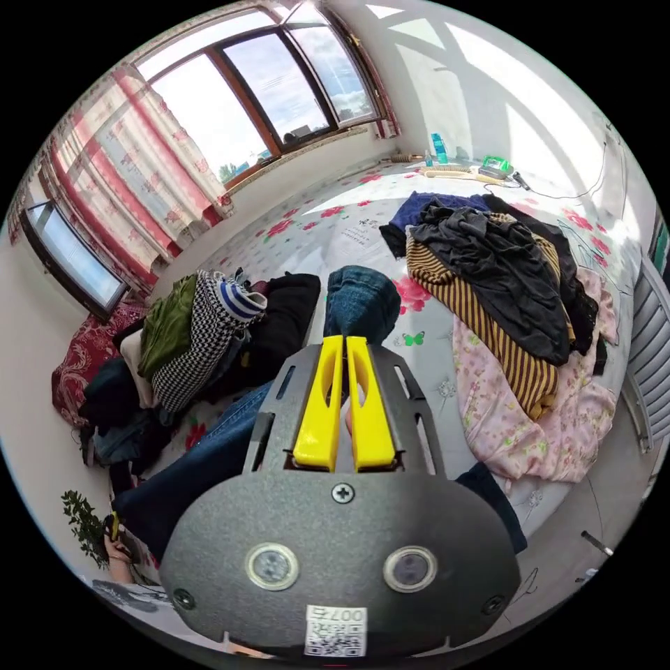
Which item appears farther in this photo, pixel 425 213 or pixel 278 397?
pixel 425 213

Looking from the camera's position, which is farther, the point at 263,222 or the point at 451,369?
the point at 263,222

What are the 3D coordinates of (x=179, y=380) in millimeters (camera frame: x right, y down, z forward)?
(-360, 89, 353)

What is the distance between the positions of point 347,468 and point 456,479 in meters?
0.201

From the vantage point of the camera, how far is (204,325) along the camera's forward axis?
331mm

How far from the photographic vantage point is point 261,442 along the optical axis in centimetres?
6.3

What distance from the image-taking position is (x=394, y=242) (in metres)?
0.618

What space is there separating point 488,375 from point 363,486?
392mm

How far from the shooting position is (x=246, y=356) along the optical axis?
421mm

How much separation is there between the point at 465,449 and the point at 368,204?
3.588 feet

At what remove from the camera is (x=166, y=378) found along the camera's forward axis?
34.8 centimetres

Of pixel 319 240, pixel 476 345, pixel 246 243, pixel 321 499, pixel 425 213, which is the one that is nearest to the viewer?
pixel 321 499

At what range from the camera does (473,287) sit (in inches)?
15.21

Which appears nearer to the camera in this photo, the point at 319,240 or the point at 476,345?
the point at 476,345

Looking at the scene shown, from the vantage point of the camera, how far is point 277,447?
0.061 meters

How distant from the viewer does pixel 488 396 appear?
0.964ft

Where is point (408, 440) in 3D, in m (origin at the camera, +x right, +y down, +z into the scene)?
(0.025, 0.035, 0.062)

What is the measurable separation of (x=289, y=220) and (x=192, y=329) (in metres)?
1.129

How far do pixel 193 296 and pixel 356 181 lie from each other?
4.764 feet

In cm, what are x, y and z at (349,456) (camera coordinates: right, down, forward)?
(2.2, 22.3, 34.4)

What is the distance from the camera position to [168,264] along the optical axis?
45.45 inches

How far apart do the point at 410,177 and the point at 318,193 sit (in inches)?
28.25

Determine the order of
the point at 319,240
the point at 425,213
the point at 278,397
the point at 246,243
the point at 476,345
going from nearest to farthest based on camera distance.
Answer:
the point at 278,397 → the point at 476,345 → the point at 425,213 → the point at 319,240 → the point at 246,243
